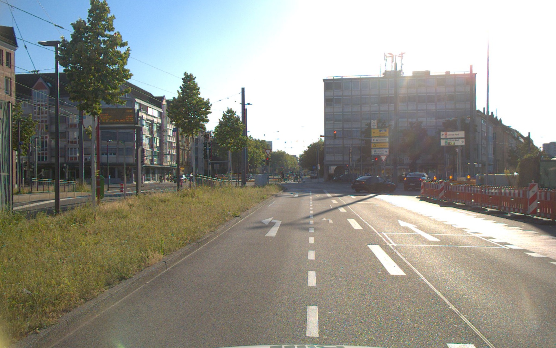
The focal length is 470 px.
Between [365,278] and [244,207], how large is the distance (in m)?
11.3

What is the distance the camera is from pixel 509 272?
7.51 m

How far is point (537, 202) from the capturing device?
640 inches

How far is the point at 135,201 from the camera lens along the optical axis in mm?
15732

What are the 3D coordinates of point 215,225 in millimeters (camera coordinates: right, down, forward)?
(-1732, 1345, 12094)

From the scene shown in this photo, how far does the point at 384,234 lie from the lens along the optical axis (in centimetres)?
1203

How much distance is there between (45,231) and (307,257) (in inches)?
217

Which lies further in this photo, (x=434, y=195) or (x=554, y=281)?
(x=434, y=195)

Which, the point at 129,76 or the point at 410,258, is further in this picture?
the point at 129,76

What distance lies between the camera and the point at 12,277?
5.68 meters

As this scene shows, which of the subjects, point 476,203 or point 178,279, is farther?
point 476,203

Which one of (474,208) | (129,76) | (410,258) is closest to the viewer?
(410,258)

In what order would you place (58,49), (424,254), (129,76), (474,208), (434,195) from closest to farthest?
(424,254)
(129,76)
(58,49)
(474,208)
(434,195)

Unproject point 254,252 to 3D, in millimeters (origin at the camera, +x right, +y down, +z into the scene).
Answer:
(-542, 1500, 9063)

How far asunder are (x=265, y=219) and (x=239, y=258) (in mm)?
6898

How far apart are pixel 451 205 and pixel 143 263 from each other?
2086 centimetres

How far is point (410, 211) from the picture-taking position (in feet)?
64.8

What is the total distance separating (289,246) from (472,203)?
639 inches

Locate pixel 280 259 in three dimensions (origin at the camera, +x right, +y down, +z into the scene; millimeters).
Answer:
(-39, 1507, 8404)

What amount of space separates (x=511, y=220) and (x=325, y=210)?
704 centimetres

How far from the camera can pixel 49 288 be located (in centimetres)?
508

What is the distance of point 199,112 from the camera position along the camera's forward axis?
69.5 ft

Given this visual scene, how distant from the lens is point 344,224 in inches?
564
